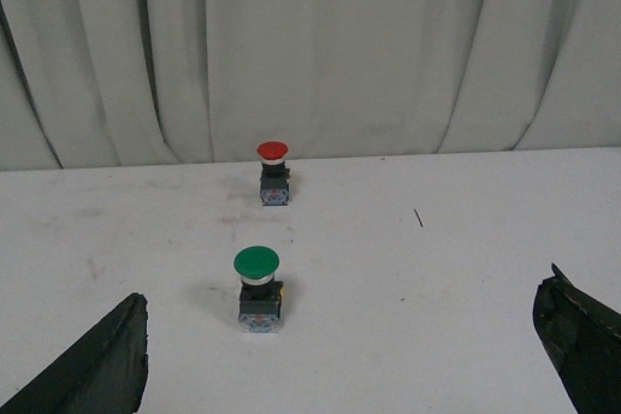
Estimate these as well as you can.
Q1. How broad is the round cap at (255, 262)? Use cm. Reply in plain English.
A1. It measures about 3.7cm.

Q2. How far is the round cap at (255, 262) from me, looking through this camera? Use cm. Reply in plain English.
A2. 40.1cm.

